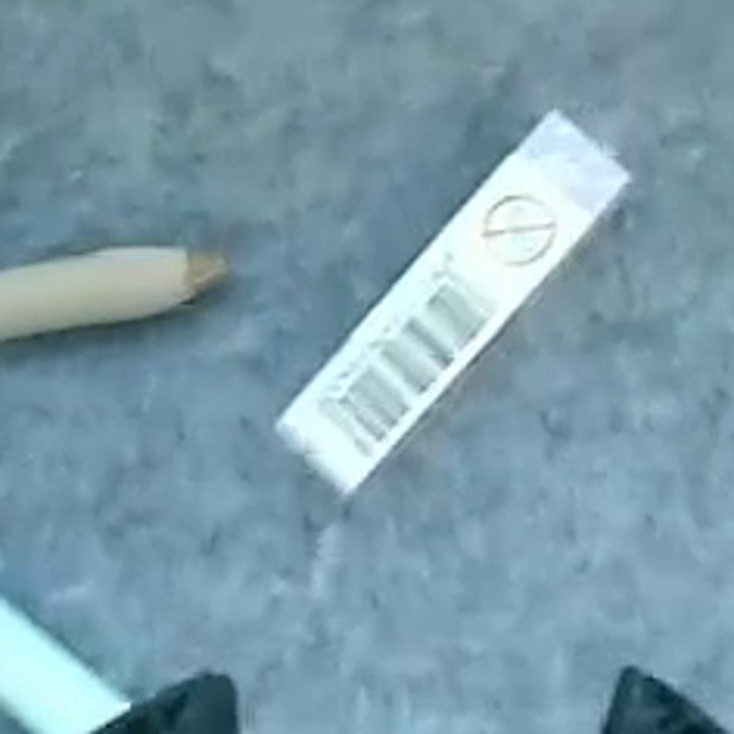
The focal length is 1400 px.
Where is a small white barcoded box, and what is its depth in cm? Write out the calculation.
Pixel: (558, 181)
Opposite edges: (308, 462), (596, 140)
Span in the image = √((596 − 308)² + (462 − 140)²) = 432 px
Actual span ≈ 6.1 cm
Depth = focal length × actual span / span in the image = 1400 × 6.1 / 432 = 19.8 cm
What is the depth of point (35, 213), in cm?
22.8
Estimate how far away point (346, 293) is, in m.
0.22
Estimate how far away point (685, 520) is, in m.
0.21
